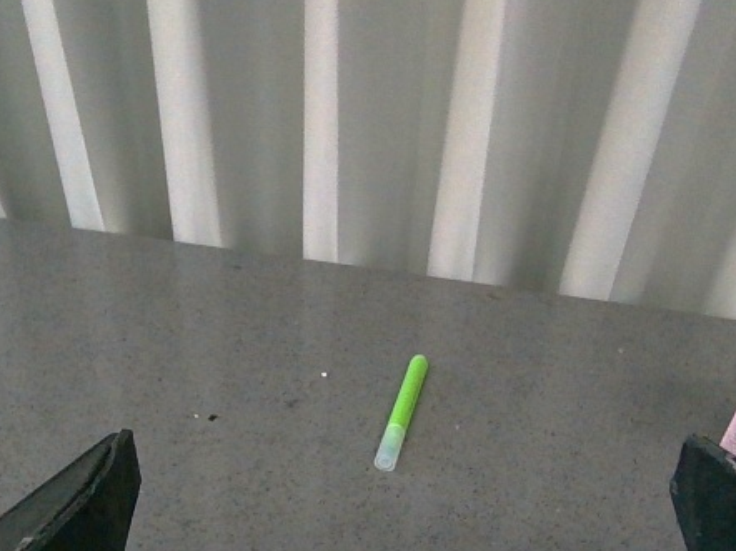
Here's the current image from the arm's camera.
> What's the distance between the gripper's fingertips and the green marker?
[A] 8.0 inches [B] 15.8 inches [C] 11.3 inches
B
